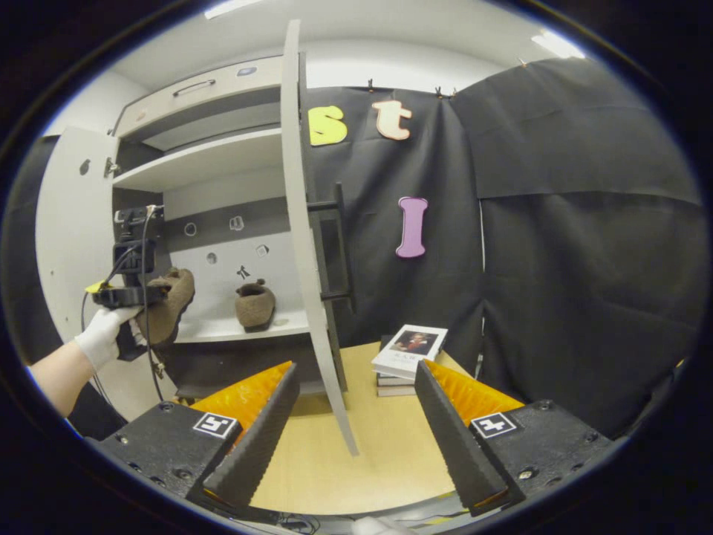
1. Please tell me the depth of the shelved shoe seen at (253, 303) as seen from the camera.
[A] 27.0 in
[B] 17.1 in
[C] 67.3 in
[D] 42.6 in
B
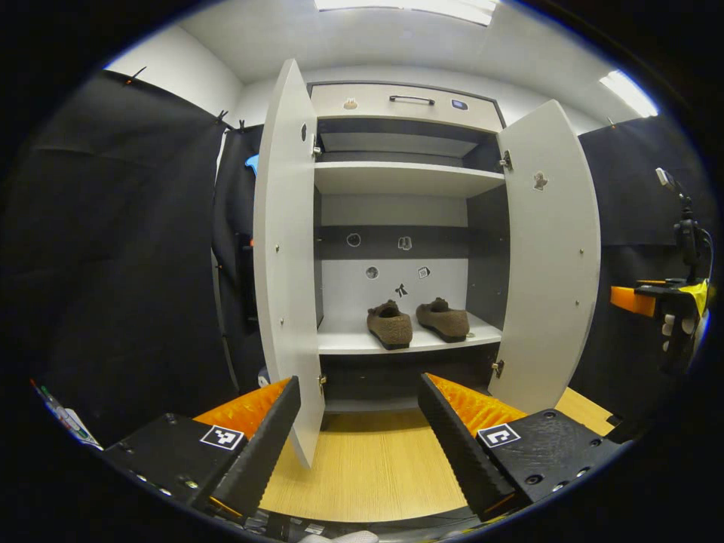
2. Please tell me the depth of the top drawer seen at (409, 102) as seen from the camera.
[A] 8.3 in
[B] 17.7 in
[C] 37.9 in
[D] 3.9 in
B
